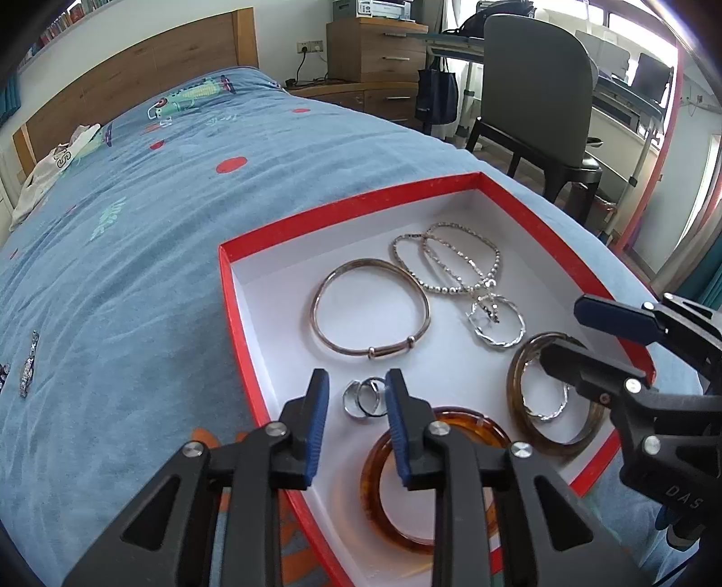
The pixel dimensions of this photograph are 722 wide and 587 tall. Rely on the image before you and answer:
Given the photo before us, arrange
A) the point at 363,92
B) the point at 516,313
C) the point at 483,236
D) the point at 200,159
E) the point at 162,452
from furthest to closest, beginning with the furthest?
the point at 363,92
the point at 200,159
the point at 483,236
the point at 516,313
the point at 162,452

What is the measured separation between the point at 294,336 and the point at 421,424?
9.5cm

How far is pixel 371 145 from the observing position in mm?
309

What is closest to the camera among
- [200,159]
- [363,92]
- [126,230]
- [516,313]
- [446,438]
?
[446,438]

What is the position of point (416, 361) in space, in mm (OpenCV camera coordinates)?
(32, 31, 146)

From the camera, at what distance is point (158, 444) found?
0.107 metres

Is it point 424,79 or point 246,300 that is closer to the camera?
point 246,300

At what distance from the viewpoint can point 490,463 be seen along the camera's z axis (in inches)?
2.56

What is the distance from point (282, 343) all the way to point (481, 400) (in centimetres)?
11.4

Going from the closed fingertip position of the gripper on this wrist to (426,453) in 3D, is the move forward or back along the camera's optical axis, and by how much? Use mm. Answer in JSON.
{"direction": "back", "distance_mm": 59}

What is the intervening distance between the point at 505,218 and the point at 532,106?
2.495 ft

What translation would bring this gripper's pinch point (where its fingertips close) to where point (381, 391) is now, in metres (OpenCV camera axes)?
(0.012, 0.009, 0.005)

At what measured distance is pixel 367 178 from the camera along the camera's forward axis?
0.825 ft

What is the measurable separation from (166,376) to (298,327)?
88mm

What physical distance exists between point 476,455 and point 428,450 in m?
0.015

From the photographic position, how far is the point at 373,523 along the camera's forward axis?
9.2cm

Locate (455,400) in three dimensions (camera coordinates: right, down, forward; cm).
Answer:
(5.1, 5.0, 13.2)

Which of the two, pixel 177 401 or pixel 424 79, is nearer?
pixel 177 401

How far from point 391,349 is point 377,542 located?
10.0cm

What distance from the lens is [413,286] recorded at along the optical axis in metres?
0.175

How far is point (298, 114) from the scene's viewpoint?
465mm

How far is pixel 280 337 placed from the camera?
0.507 feet

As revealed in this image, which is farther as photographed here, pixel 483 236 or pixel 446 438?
pixel 483 236

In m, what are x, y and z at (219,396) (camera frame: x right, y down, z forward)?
(-0.073, 0.049, 0.129)

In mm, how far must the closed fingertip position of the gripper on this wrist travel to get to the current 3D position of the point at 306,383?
29

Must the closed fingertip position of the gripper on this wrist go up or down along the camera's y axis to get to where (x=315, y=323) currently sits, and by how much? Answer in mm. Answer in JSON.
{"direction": "up", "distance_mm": 24}

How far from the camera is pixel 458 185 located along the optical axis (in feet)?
0.630
